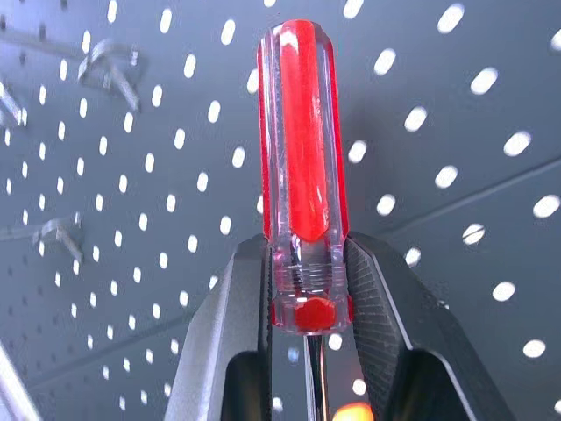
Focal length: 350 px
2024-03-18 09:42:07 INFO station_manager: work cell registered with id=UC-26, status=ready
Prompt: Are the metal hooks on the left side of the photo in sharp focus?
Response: The hooks on the left look blurry and out of focus.

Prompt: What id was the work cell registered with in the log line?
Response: UC-26

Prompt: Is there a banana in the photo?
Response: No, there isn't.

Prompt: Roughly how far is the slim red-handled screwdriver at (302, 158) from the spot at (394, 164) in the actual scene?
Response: Roughly 2.4 inches

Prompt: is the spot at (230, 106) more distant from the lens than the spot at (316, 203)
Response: Yep

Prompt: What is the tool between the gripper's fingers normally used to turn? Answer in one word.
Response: Screws

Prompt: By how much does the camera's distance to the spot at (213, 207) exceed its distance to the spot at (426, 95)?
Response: Roughly 1.7 inches

